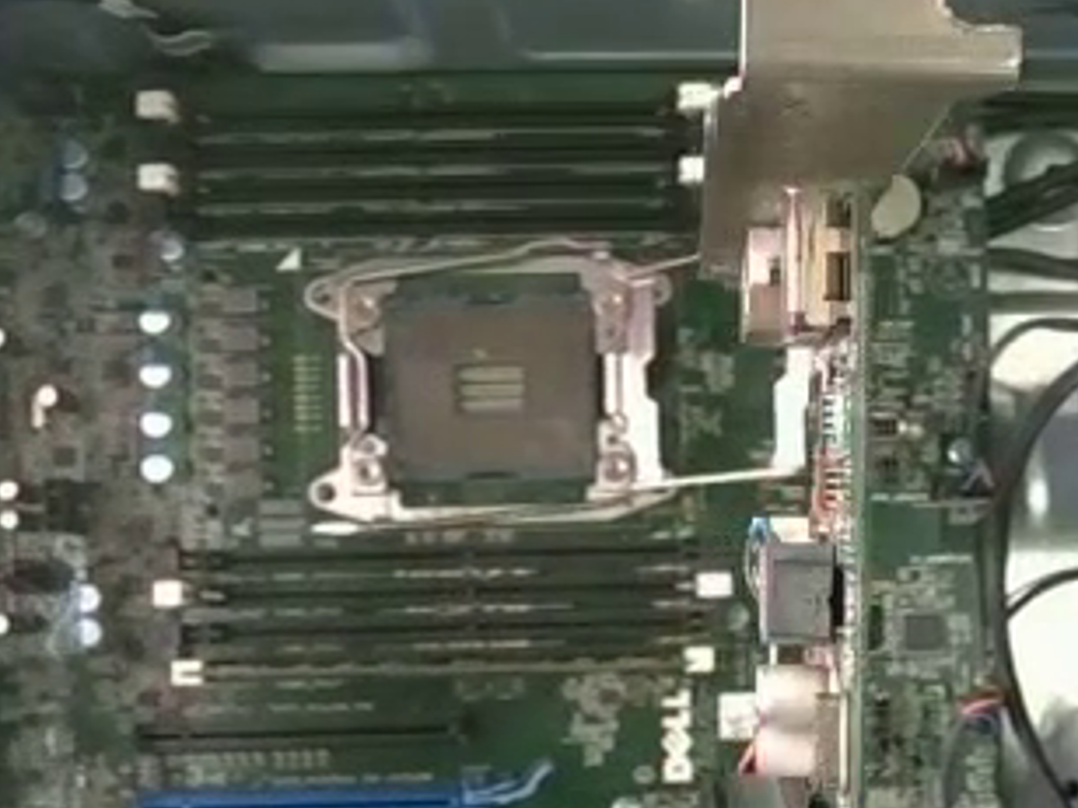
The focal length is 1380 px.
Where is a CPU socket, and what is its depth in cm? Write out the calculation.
Pixel: (488, 376)
Opposite edges: (340, 392), (648, 384)
Apparent size = sqrt((648 - 340)**2 + (392 - 384)**2) = 308 px
Actual size ~ 8.7 cm
Distance from the camera = focal length * actual size / apparent size = 1380 * 8.7 / 308 = 39.0 cm
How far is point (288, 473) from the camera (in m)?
0.389
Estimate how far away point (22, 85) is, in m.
0.386
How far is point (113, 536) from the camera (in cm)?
38.8
